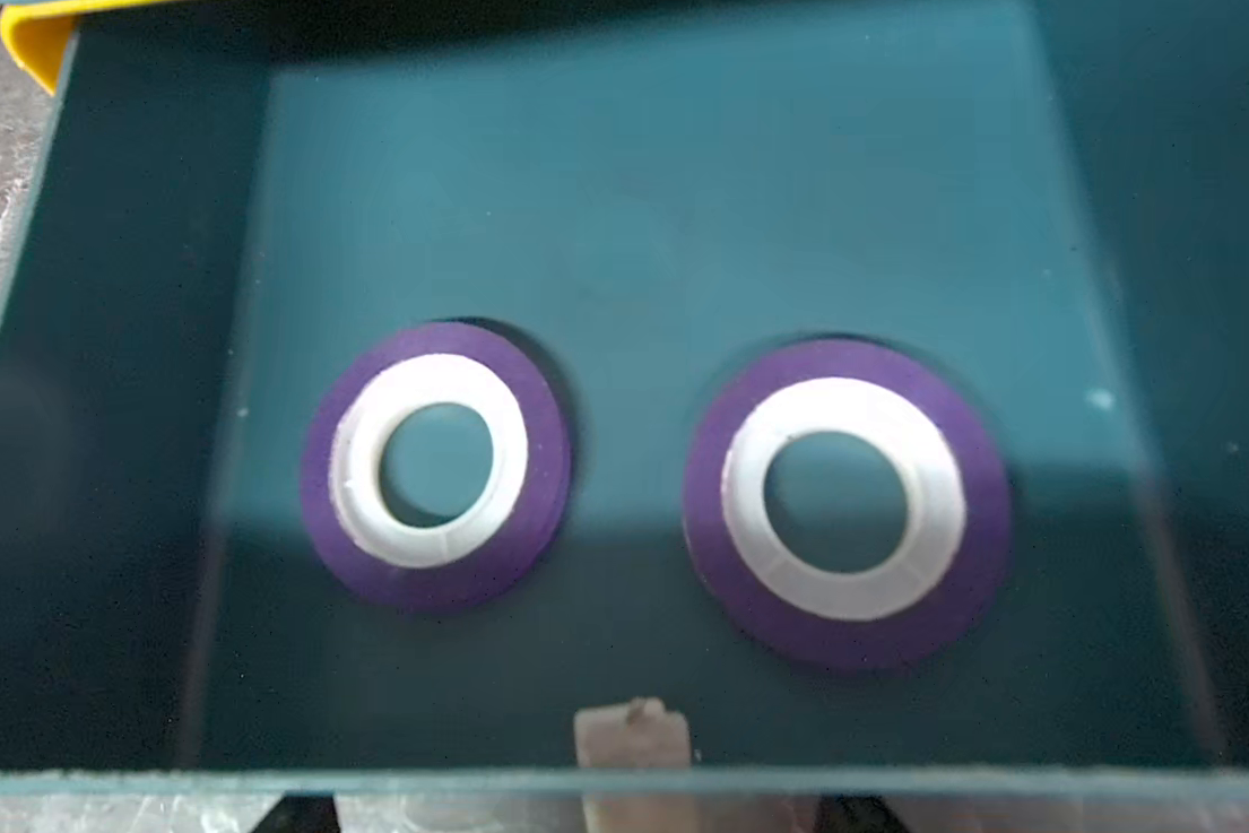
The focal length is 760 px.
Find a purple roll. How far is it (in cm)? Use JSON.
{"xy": [444, 567], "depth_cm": 14.1}
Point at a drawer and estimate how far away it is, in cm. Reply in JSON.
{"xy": [972, 120], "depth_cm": 16.0}
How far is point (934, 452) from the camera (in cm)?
13.5
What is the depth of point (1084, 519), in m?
0.132
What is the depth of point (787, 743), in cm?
12.8
